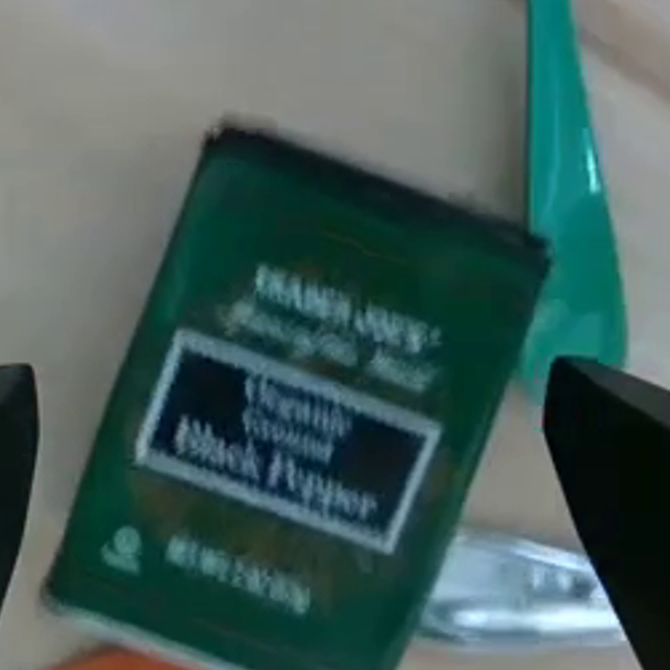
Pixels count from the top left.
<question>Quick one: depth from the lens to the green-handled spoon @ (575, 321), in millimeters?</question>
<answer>157 millimeters.</answer>
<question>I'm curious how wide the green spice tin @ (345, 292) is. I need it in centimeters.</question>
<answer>5.6 centimeters.</answer>
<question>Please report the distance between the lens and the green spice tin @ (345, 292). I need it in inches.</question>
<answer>5.2 inches.</answer>
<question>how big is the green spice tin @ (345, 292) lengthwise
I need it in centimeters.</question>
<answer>8.2 centimeters.</answer>
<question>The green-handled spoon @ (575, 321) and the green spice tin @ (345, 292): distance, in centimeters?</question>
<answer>5.1 centimeters.</answer>
